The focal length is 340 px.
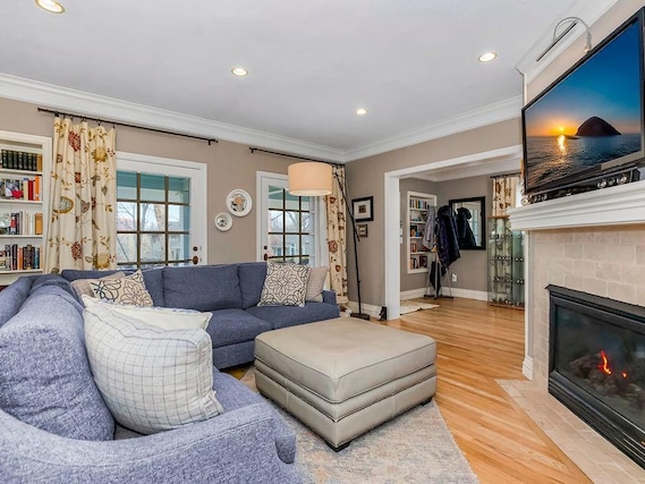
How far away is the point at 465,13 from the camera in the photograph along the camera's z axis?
81.1 inches

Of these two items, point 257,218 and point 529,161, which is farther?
point 257,218

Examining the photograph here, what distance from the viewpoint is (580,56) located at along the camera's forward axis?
80.7 inches

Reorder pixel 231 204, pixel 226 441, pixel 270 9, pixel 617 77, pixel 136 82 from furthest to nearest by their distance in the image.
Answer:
pixel 231 204, pixel 136 82, pixel 270 9, pixel 617 77, pixel 226 441

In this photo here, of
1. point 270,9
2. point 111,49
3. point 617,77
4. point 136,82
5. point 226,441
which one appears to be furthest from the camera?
point 136,82

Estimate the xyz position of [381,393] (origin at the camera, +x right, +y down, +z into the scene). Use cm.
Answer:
(33, 85, 191)

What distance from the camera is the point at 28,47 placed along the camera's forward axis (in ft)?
7.86

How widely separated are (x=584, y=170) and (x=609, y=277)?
0.60 metres

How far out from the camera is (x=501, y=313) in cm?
497

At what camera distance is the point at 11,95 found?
9.54 feet

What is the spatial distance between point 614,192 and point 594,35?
107cm

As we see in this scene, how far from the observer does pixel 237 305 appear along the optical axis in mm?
3390

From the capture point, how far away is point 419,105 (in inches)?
137

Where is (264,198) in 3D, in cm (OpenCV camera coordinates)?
(-76, -56, 447)

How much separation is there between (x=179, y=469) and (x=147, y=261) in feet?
10.7

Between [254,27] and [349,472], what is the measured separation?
2.59 m

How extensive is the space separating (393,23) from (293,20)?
63 centimetres

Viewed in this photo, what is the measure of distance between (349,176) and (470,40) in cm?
303

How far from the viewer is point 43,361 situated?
83 centimetres

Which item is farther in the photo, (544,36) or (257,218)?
(257,218)

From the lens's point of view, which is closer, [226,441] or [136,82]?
[226,441]

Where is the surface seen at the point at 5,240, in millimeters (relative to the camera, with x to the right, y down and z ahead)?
(-2767, -9, 2981)

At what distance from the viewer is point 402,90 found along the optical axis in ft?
10.2
